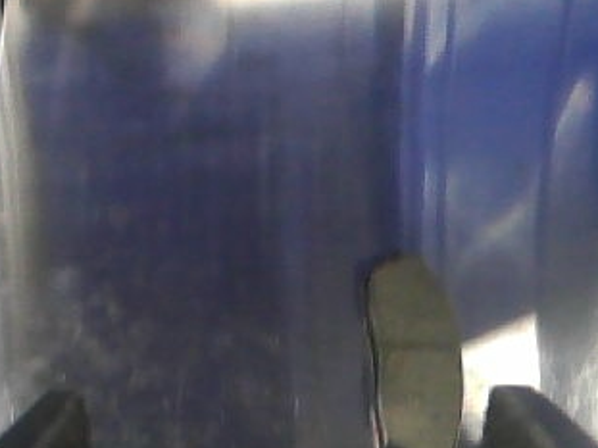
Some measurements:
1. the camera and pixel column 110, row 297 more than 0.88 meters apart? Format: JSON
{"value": false}
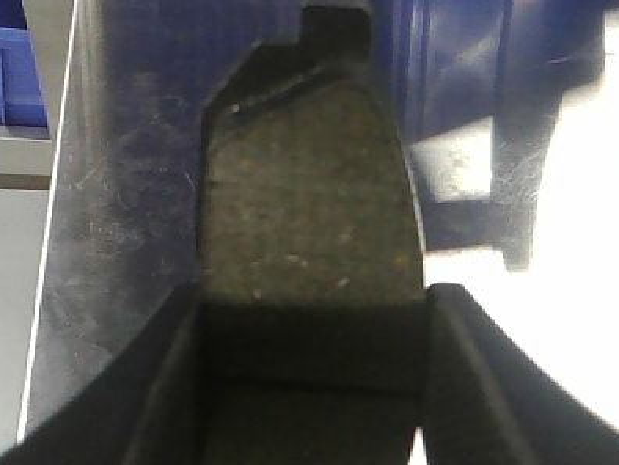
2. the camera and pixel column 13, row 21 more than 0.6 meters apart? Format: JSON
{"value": true}
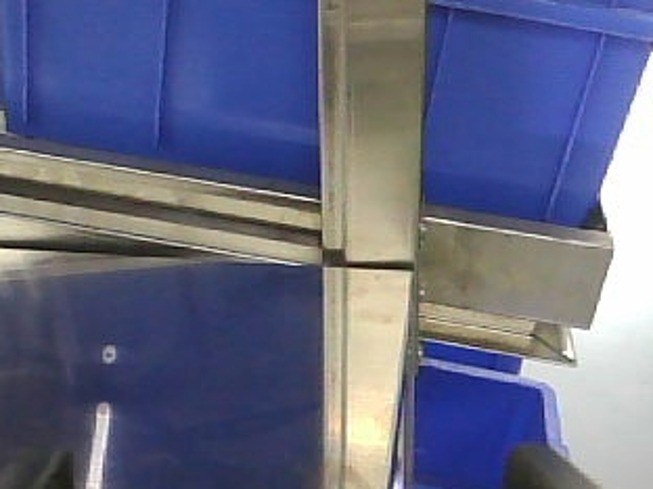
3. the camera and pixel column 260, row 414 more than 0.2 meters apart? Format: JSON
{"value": true}
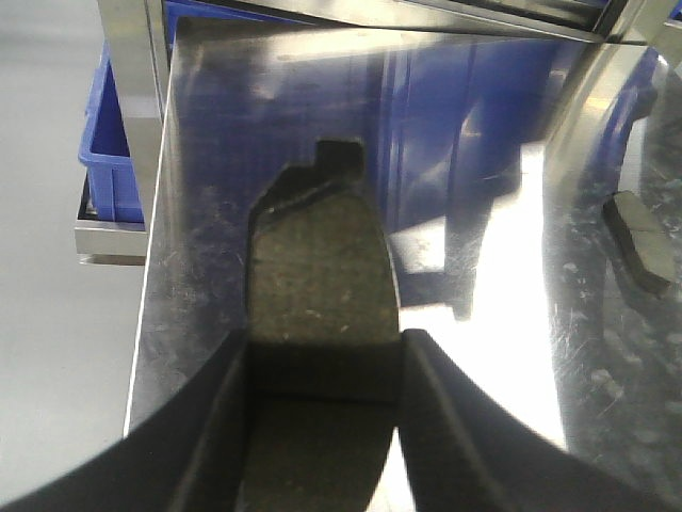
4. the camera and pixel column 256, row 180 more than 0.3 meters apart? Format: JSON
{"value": true}
